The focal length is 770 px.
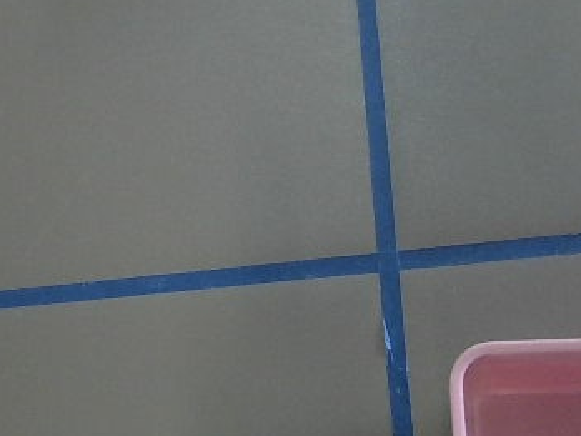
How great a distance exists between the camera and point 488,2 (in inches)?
16.38

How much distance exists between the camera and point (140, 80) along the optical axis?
0.44 metres

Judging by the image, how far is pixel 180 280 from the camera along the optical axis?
1.325 ft

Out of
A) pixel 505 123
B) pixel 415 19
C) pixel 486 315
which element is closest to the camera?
pixel 486 315

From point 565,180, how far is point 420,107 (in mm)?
83

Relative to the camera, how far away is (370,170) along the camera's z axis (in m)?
0.40

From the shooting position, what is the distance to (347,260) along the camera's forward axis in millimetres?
390

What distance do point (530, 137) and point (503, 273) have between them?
0.07m

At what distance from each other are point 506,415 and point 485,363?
0.09 m

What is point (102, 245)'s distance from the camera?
16.47 inches

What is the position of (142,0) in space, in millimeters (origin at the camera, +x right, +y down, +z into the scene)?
(-86, -126, 458)

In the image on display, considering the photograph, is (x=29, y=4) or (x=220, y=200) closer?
(x=220, y=200)

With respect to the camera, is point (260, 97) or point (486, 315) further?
point (260, 97)

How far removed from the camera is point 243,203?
0.41 meters

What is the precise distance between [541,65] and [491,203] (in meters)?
0.08

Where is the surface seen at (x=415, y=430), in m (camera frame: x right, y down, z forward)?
(0.059, 0.101, 0.360)

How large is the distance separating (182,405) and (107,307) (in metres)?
0.07

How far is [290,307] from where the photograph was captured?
389 mm

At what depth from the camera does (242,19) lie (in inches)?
17.39

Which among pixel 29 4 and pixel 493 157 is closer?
pixel 493 157

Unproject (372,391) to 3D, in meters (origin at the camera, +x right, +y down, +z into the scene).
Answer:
(0.040, 0.084, 0.369)

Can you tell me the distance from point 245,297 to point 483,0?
0.20 meters

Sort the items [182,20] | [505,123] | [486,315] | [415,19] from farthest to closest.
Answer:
[182,20] → [415,19] → [505,123] → [486,315]
